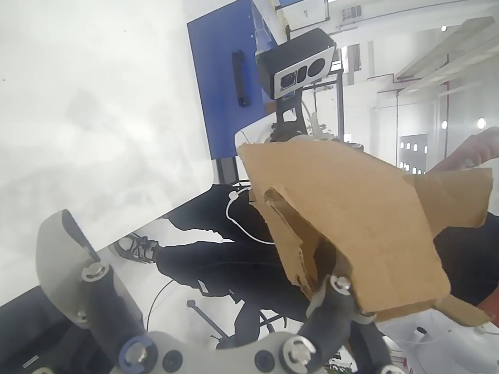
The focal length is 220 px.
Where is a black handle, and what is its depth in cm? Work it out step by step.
Pixel: (237, 58)
Edges: (237, 50), (244, 107)
Apparent span = √((244 − 237)² + (107 − 50)²) = 57 px
Physical span ≈ 14.6 cm
Depth = focal length × physical span / apparent span = 220 × 14.6 / 57 = 56.4 cm
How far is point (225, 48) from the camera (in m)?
0.575
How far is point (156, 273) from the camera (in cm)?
136.3
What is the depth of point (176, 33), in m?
0.500
